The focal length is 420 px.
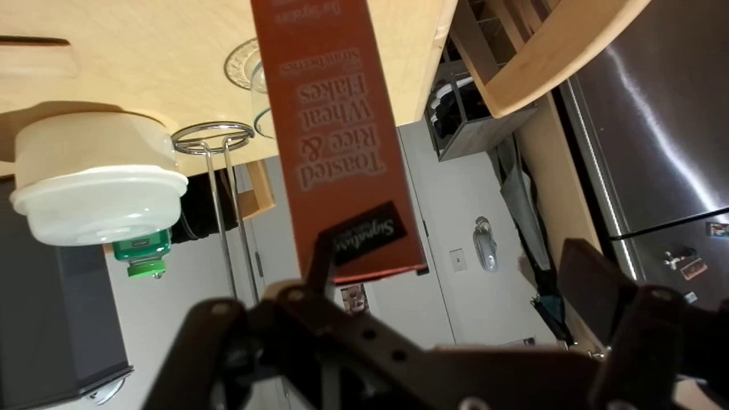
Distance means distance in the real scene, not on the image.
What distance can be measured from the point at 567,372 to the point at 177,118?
0.628 m

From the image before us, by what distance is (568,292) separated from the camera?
5.99 inches

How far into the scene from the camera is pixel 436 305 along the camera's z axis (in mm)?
2210

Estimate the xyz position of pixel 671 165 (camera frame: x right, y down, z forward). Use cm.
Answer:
(108.4, -14.3, 149.4)

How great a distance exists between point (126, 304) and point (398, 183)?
4.391 feet

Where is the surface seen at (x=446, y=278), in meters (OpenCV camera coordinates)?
(0.419, 0.386, 2.219)

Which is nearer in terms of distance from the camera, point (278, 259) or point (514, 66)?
point (514, 66)

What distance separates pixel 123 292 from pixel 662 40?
2041mm

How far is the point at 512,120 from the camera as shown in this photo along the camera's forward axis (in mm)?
1766

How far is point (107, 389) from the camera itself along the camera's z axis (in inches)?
27.03

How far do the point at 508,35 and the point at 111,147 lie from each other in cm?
52.8

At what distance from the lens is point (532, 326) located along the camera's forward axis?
2.148 m

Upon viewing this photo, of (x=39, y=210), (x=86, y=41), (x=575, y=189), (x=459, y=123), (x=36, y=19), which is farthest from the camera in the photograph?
(x=459, y=123)

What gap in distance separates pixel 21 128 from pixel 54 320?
28.9 cm

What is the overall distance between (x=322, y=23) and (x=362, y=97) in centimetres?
3.6

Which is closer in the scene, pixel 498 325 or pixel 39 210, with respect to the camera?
pixel 39 210

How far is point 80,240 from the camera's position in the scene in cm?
56.5

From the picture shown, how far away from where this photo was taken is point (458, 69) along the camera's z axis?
1721 mm

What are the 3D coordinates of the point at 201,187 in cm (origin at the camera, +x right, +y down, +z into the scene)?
(-38.0, -4.4, 95.8)

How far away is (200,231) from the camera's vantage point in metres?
1.000

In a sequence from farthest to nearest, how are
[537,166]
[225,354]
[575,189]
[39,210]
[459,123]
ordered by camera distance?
[537,166] → [459,123] → [575,189] → [39,210] → [225,354]

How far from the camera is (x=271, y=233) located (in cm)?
229.1

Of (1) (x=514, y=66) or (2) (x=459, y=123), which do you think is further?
(2) (x=459, y=123)
